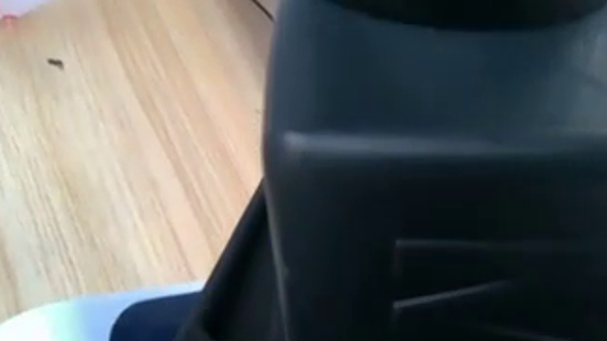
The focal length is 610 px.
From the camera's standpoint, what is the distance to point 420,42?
54mm

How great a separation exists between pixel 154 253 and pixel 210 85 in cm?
13.1

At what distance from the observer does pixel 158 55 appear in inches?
12.11

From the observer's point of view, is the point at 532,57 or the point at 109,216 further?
the point at 109,216

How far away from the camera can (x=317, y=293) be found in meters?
0.056

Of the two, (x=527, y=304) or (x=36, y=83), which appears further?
(x=36, y=83)

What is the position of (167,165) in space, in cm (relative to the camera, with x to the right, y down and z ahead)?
(-5.5, -0.2, 26.0)

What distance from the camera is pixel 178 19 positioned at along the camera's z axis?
346mm

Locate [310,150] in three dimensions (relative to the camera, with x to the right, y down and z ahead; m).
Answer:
(0.001, -0.001, 0.048)

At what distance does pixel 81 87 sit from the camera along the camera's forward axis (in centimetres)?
24.7

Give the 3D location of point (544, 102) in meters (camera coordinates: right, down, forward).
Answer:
(0.020, -0.006, 0.048)

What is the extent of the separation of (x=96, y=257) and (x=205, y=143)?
0.335 feet

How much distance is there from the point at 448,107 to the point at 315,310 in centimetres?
2.2

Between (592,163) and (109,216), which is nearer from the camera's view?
(592,163)

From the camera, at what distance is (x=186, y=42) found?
13.34 inches

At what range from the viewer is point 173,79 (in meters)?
0.304

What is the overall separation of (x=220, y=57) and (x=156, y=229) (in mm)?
157

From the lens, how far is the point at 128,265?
21.0 cm

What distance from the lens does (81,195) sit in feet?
0.698

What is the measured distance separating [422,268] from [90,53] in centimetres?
24.1
